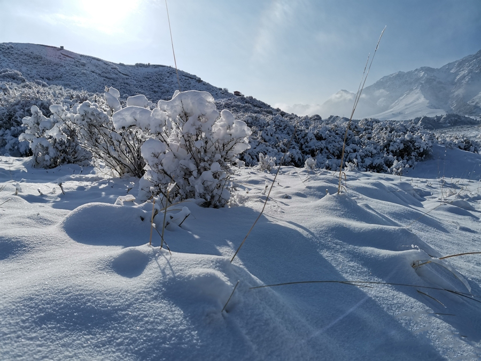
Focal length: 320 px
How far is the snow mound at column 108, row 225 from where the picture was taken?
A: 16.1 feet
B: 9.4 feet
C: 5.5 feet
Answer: C
